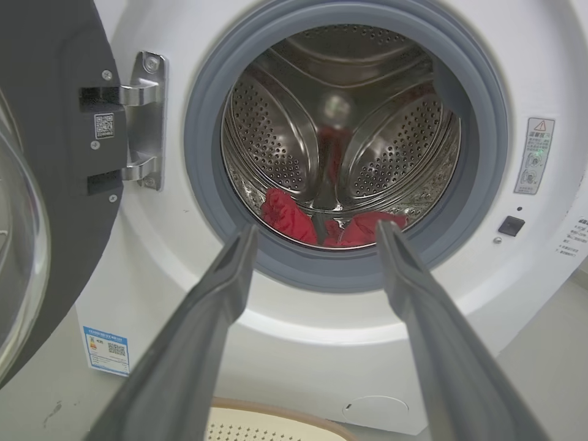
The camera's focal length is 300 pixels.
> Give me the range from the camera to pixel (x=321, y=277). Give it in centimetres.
41 cm.
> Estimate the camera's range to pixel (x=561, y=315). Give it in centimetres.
101 cm.
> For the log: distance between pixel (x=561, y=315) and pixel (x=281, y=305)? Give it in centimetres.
117 cm.
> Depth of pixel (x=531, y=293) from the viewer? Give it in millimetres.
357 mm.
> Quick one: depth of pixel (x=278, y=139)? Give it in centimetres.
72 cm.
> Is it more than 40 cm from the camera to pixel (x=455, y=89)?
No.
